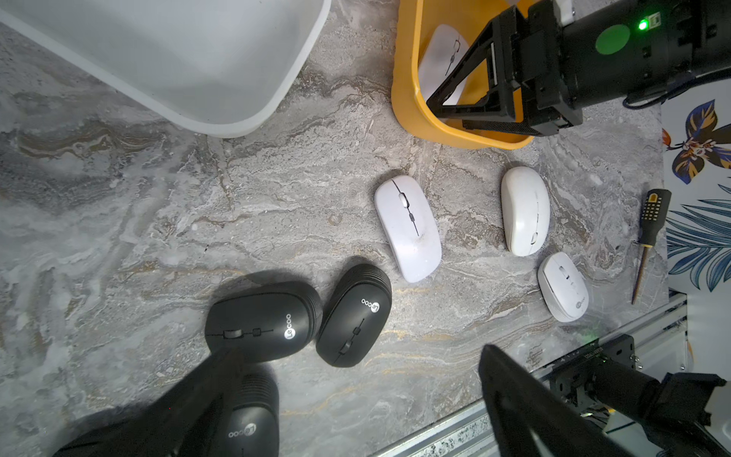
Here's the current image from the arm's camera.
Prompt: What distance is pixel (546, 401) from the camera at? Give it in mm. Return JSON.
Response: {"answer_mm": 67}

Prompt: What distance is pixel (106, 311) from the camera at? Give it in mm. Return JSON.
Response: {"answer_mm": 199}

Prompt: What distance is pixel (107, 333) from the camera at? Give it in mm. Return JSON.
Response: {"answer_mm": 200}

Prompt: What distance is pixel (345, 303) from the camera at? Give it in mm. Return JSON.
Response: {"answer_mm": 239}

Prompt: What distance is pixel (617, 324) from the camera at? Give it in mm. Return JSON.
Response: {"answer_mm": 439}

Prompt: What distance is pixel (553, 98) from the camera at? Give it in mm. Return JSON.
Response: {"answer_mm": 182}

